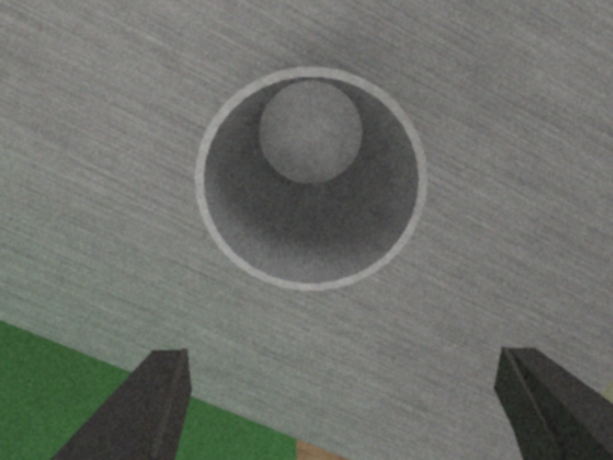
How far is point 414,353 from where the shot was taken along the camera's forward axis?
1.086 ft

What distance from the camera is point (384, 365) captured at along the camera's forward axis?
33.4 centimetres

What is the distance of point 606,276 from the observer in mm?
312

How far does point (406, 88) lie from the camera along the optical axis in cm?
27.7

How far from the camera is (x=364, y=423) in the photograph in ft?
1.15

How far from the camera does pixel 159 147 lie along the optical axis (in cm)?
28.7

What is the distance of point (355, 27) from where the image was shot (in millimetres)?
267

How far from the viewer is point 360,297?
318 mm

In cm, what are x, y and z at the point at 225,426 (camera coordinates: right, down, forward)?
(-11.8, 28.8, 82.8)
